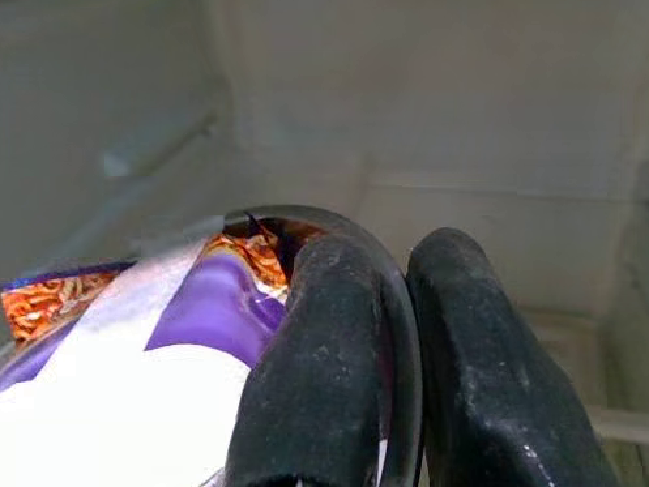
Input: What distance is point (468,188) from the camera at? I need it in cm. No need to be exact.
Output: I'd say 43 centimetres.
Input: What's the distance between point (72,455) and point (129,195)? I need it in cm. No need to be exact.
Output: That's roughly 27 centimetres.
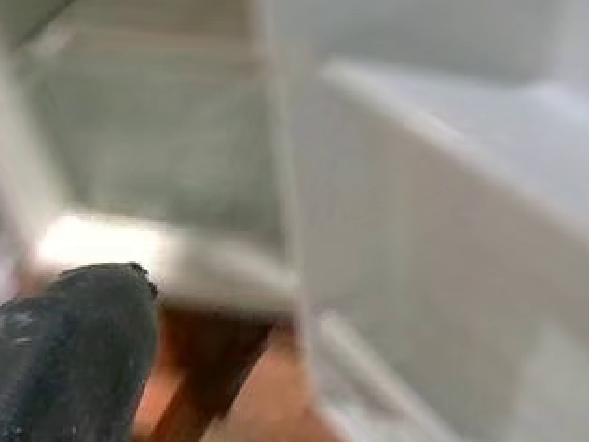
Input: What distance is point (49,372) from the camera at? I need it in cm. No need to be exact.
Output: I'd say 7 centimetres.
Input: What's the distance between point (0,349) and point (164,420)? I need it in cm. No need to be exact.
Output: That's roughly 88 centimetres.
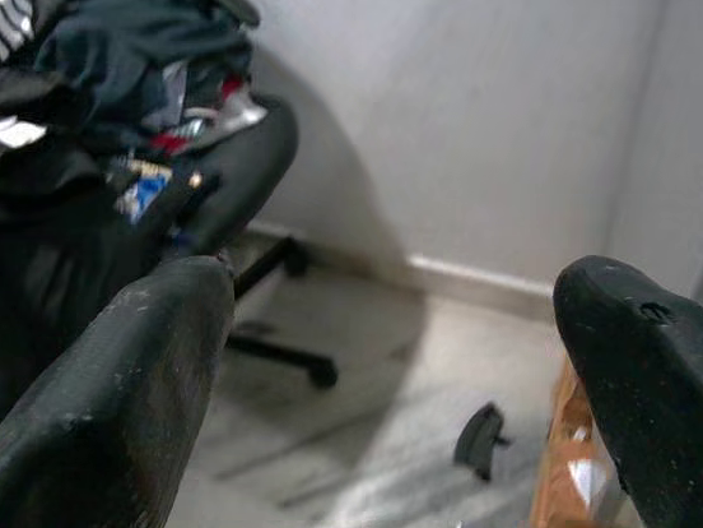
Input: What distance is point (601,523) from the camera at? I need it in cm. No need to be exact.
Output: I'd say 53 centimetres.
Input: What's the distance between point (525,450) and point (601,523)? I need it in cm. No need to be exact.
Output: That's roughly 30 centimetres.
